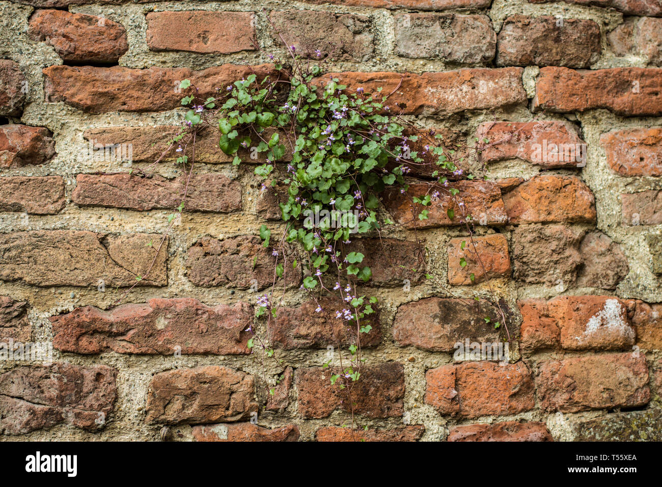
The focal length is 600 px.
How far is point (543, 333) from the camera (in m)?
0.664
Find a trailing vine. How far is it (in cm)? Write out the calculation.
Position in the image: (322, 184)
Edge pixels: (271, 57), (351, 401)
Apparent span = √((351 − 271)² + (401 − 57)²) = 353 px
Real span ≈ 38.7 cm
Depth = focal length × real span / apparent span = 600 × 38.7 / 353 = 65.8 cm
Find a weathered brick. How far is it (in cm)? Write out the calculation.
Position in the image: (138, 86)
Edge pixels: (45, 90), (275, 74)
Apparent span = √((275 − 45)² + (90 − 74)²) = 231 px
Real span ≈ 25.6 cm
Depth = focal length × real span / apparent span = 600 × 25.6 / 231 = 66.5 cm
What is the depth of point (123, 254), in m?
0.656
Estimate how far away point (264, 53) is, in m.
0.673
